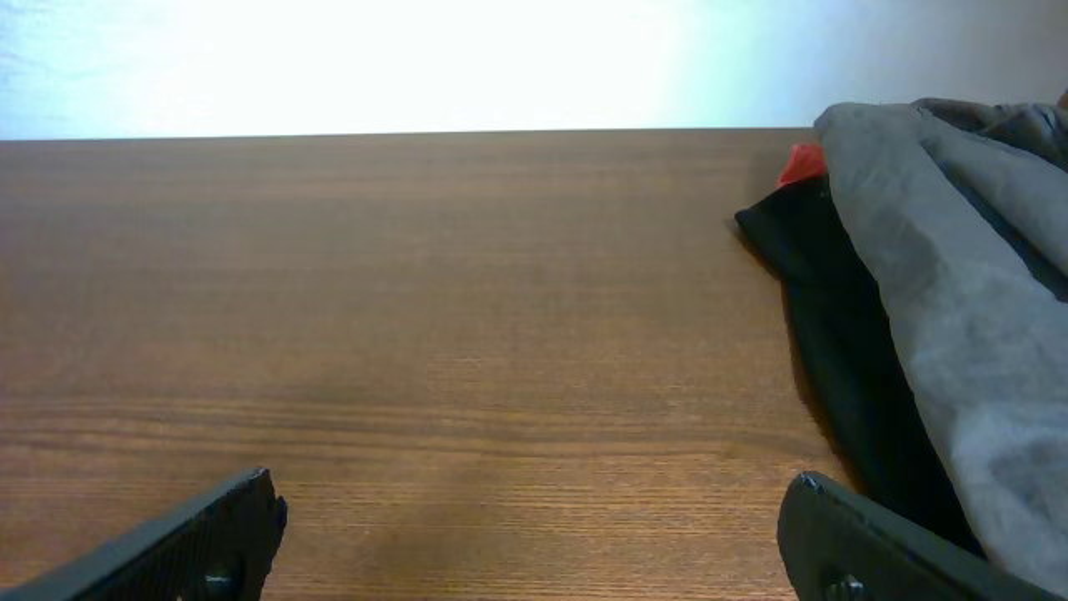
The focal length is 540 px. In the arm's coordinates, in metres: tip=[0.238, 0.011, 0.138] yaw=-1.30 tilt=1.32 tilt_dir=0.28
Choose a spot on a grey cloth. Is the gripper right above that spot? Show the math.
Grey cloth: pixel (947, 167)
Spot straight below the gripper: below the image
Error right in the image: about 0.251 m
Error up in the image: about 0.258 m
Image right, in the arm's axes = (cos(yaw), sin(yaw)) = (cos(-1.30), sin(-1.30)) = (0.267, -0.964)
Image up, in the arm's axes = (-sin(yaw), cos(yaw)) = (0.964, 0.267)
Move = error right * image right + error up * image up = 0.251 * (0.267, -0.964) + 0.258 * (0.964, 0.267) = (0.316, -0.173) m
New position = tip + move = (0.238, 0.011) + (0.316, -0.173) = (0.554, -0.162) m
Distance to move = sqrt(0.316^2 + (-0.173)^2) = 0.360 m
Lined up (within 0.02 m)? 0.360 >= 0.02, so no
